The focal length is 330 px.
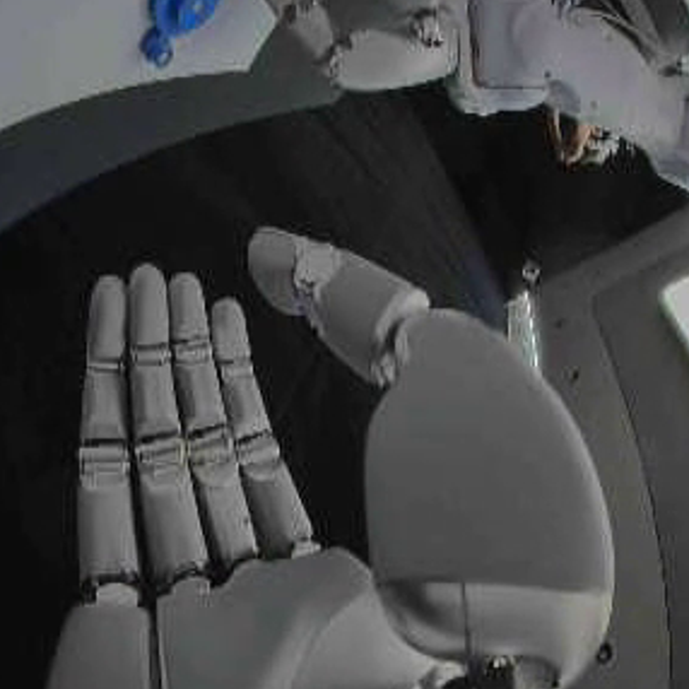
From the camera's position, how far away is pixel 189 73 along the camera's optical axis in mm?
249

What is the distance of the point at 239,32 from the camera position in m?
0.256

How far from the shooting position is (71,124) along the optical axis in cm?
17.1

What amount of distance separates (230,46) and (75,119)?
0.164 m

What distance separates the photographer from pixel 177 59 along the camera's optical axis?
0.219 m

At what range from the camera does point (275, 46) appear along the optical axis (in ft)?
1.107

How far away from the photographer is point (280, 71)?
40.6 cm

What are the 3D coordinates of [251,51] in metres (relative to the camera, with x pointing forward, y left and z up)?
(0.303, 0.099, 0.267)

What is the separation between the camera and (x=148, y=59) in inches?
7.07

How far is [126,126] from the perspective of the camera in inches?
9.27

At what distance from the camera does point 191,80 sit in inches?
10.48

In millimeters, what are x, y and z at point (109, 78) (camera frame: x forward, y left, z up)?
(172, 171, 164)

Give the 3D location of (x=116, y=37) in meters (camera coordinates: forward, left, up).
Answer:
(0.149, 0.150, 0.171)
